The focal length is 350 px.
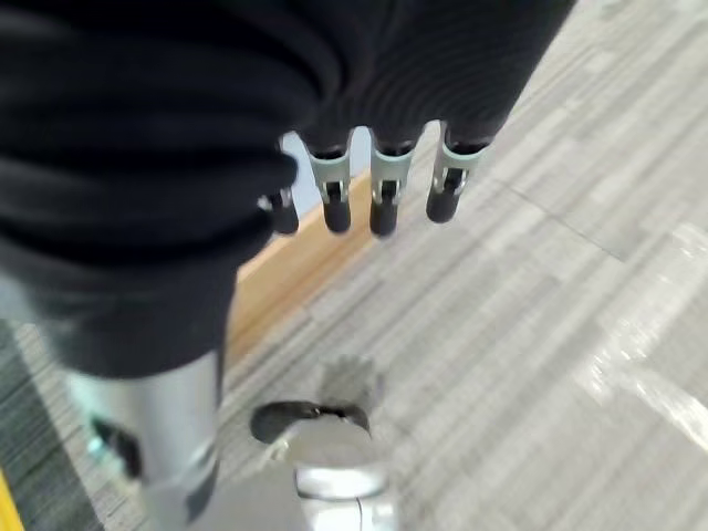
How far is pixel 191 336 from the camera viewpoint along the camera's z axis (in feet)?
0.198

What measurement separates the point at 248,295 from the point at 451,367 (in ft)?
1.101

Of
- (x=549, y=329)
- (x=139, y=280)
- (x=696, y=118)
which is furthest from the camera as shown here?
(x=696, y=118)

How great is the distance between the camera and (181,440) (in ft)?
0.234

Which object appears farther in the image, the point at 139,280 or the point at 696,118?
the point at 696,118

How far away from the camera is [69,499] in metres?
0.547

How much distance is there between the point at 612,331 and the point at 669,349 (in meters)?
0.078

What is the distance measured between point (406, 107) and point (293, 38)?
39mm

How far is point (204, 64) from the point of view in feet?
0.145

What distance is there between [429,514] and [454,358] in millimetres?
223

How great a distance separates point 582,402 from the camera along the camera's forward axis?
0.509 m

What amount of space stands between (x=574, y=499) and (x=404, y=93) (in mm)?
599

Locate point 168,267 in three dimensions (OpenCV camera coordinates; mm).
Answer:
(-24, -2, 50)

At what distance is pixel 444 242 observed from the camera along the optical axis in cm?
62.7

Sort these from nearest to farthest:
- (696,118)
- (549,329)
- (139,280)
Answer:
(139,280), (549,329), (696,118)

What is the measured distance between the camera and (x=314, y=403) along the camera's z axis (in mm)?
564

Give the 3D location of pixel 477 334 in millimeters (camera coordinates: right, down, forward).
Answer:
(226, 82, 566)

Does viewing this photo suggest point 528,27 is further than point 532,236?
No

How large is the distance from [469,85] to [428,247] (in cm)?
56.8

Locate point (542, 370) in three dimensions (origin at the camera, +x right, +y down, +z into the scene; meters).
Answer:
(0.311, 0.131, 0.533)

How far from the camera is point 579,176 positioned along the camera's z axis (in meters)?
0.628

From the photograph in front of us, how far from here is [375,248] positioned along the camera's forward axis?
642 millimetres
